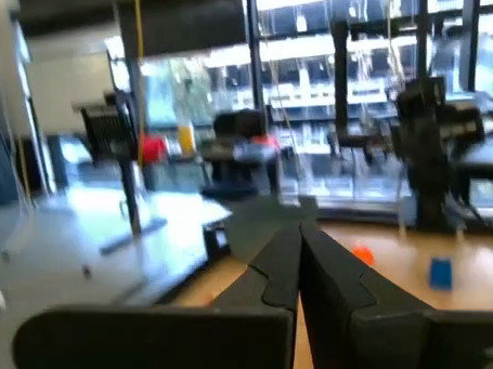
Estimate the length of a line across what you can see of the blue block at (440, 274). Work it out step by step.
Actual span: about 4.7 cm
Edges: (440, 258), (440, 289)
Span in the image = 289 - 258 = 31 px
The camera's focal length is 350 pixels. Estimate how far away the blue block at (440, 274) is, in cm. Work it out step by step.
Depth = focal length * actual span / span in the image = 350 * 4.7 / 31 = 53.1 cm
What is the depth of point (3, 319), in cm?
225.9
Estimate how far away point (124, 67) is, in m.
3.600
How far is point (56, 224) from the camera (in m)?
4.000
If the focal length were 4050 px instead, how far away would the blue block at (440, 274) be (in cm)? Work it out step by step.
Depth = focal length * actual span / span in the image = 4050 * 4.7 / 31 = 614.0 cm
